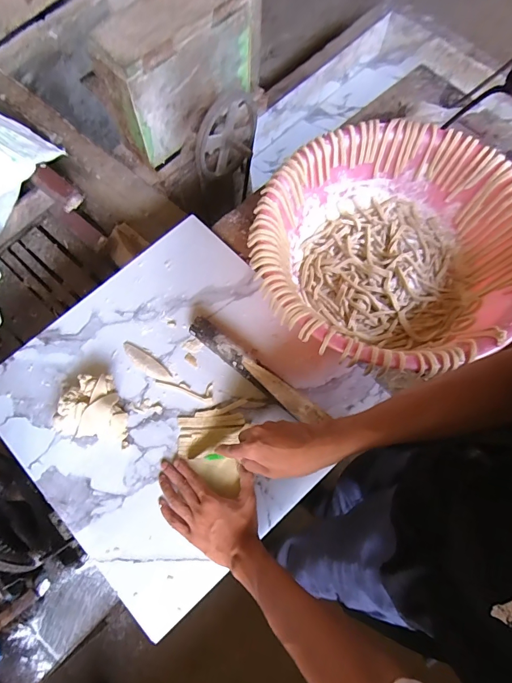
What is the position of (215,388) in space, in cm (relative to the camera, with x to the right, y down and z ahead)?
(-6.7, 8.1, 60.3)

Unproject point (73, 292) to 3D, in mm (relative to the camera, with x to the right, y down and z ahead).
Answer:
(-547, -136, 1144)

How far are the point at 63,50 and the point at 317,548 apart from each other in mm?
1737

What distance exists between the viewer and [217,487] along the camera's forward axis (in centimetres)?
53.7

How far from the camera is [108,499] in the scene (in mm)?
541

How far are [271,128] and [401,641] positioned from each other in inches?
78.06

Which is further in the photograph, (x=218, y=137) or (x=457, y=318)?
(x=218, y=137)

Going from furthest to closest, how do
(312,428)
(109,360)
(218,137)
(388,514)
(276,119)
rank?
(276,119), (218,137), (109,360), (388,514), (312,428)

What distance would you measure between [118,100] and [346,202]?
1.847 feet

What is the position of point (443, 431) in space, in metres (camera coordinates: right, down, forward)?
(0.193, 0.096, 0.388)

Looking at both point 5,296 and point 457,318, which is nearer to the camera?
point 457,318

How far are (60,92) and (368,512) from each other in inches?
67.67

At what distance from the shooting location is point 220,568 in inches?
19.63

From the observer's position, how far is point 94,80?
0.952 metres

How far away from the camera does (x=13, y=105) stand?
119.8cm

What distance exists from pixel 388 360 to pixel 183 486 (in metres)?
0.335

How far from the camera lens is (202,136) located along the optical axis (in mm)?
961

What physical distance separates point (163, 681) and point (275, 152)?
7.356 ft

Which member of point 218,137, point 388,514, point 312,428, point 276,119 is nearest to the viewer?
point 312,428

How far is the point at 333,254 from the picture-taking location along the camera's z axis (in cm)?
70.1

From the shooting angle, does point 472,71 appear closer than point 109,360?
No

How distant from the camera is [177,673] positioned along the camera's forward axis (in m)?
1.143

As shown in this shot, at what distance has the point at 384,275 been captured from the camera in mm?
662
